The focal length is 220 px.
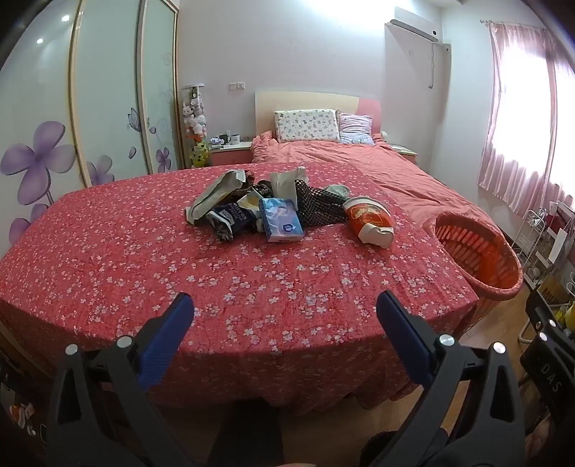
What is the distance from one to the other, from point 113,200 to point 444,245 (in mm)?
881

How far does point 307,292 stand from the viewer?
0.244 meters

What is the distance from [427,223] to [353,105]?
2257 mm

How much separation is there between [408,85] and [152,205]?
10.020 ft

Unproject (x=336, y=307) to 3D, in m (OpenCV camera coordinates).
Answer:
(0.053, 0.077, 0.226)

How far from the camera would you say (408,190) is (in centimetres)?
116.7

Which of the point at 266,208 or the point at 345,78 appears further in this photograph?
the point at 345,78

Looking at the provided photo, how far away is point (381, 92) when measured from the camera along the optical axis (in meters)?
2.068

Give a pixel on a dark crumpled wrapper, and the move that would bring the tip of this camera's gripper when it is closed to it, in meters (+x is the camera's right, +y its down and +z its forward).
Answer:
(228, 217), offset (-0.085, -0.061, 0.179)

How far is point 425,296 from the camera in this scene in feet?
0.761

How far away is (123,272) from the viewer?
0.247 m

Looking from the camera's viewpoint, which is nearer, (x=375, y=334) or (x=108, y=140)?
(x=375, y=334)

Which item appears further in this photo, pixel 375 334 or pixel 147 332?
pixel 375 334

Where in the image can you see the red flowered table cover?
(107, 251)

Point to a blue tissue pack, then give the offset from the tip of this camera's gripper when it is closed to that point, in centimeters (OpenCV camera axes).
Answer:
(282,219), offset (-0.6, -5.8, 18.5)

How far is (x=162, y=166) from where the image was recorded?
1.697 m

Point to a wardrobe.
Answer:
(107,107)

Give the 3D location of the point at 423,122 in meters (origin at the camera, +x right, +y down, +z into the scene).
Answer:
(1.859, -1.543, 2.309)

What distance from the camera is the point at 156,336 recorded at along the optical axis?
0.225ft

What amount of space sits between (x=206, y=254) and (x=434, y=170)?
3.388 meters

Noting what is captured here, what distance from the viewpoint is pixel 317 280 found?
26.0cm

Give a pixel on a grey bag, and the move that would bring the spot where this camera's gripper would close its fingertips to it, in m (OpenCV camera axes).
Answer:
(215,192), offset (-0.117, -0.106, 0.213)
